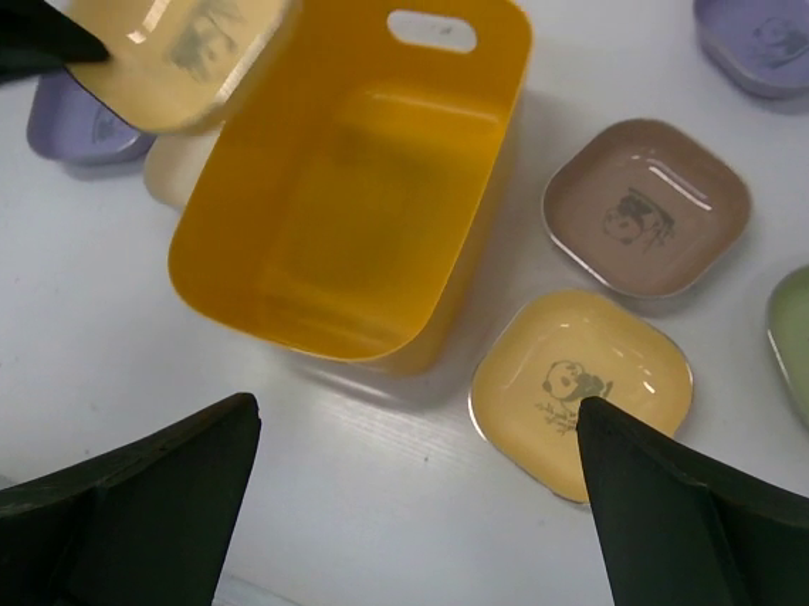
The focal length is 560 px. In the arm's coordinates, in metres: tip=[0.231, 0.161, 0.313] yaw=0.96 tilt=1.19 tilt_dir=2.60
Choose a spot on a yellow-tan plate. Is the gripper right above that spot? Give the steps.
Yellow-tan plate: at (574, 346)
Going straight down, the gripper lands at: (499, 481)
Gap right in the picture ≈ 0.063 m
Gap up in the picture ≈ 0.105 m
Picture right, in the arm's axes = (cos(yaw), sin(yaw)) = (cos(0.96), sin(0.96)) = (0.574, 0.819)
Picture up, in the arm's axes = (-sin(yaw), cos(yaw)) = (-0.819, 0.574)
Move = gap right × picture right + gap up × picture up = 0.063 × (0.574, 0.819) + 0.105 × (-0.819, 0.574) = (-0.050, 0.112) m
Goal = tip + move = (0.231, 0.161) + (-0.050, 0.112) = (0.181, 0.273) m
Distance to move = √((-0.050)² + 0.112²) = 0.123 m
Lined up (within 0.02 m)? 0.123 ≥ 0.02, so no
